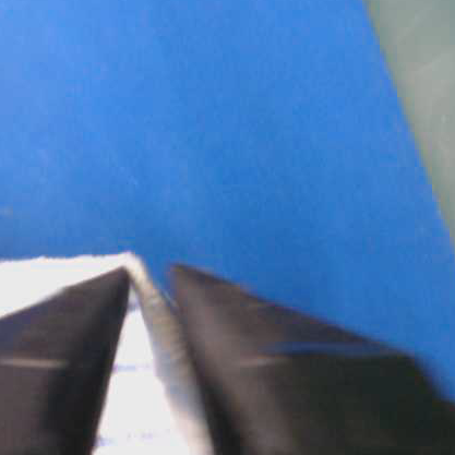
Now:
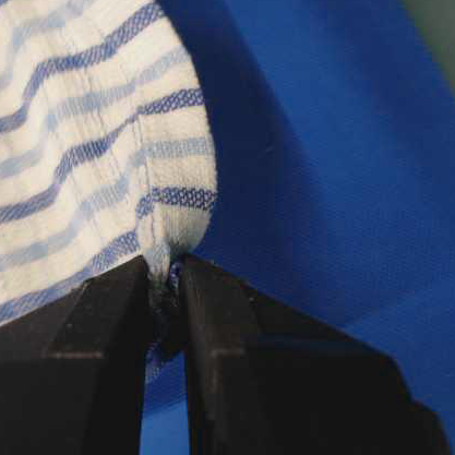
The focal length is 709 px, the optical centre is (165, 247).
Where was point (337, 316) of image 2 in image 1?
out of view
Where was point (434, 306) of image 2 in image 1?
out of view
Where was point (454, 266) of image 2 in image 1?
out of view
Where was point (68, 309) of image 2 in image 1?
on the gripper
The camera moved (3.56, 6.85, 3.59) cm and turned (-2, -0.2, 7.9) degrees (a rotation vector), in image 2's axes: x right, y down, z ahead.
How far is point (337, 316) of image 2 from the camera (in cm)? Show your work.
In image 1: out of view, so can't triangulate
Depth by eye ≈ 21.1 cm
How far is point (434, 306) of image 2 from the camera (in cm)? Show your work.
In image 1: out of view, so can't triangulate
Depth by eye ≈ 21.6 cm
